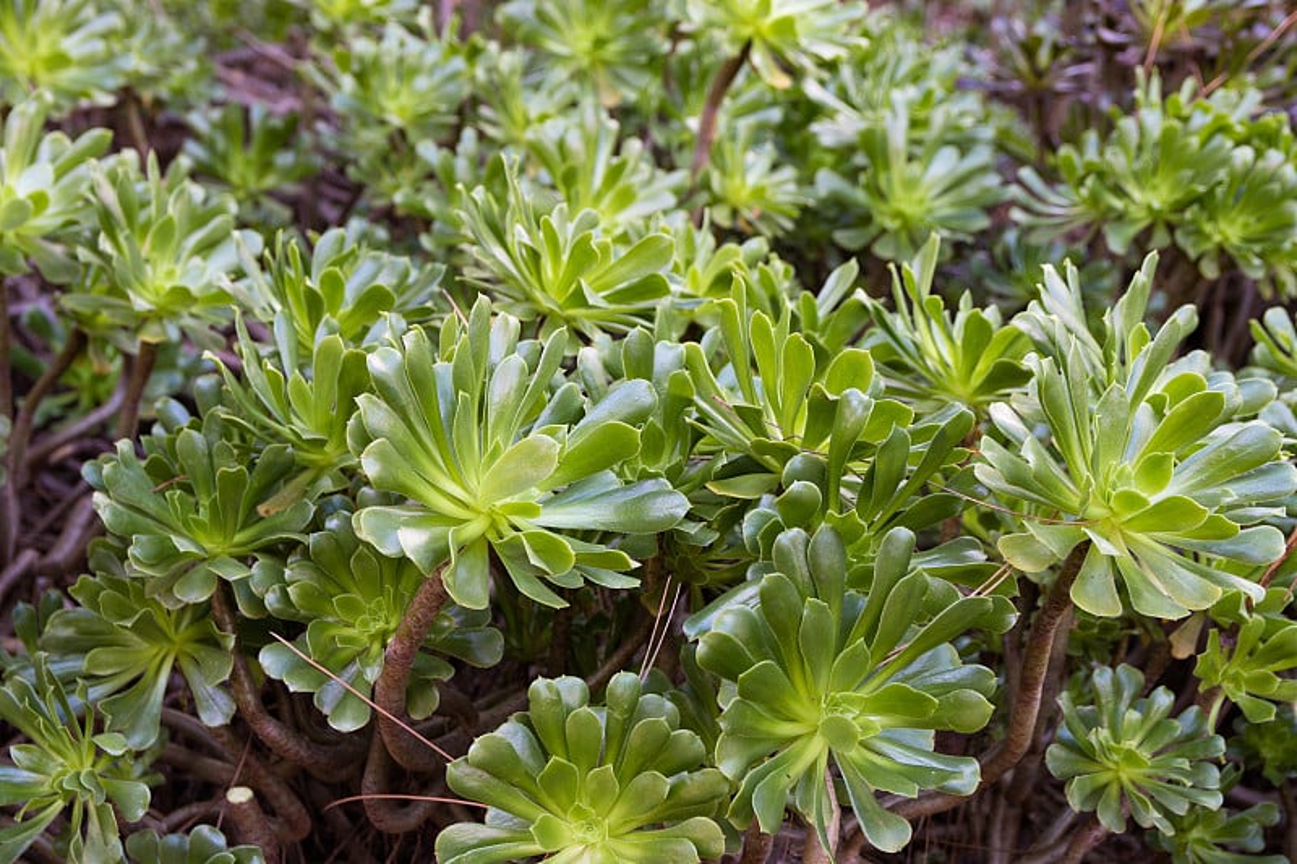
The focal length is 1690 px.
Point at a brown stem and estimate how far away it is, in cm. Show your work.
Position in the image: (1025, 692)
Edge pixels: (937, 812), (1087, 540)
Span in the image = √((1087 - 937)² + (812 - 540)²) = 311 px
Physical span ≈ 16.3 cm
Distance = focal length × physical span / span in the image = 1690 × 16.3 / 311 = 88.6 cm
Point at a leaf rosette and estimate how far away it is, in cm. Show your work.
Position in the image: (501, 461)
Edge pixels: (362, 396), (657, 532)
Span in the image = √((657 - 362)² + (532 - 396)²) = 325 px
Physical span ≈ 15.7 cm
Distance = focal length × physical span / span in the image = 1690 × 15.7 / 325 = 81.6 cm
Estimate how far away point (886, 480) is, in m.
0.856
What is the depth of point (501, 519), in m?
0.820
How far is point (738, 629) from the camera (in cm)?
79.7
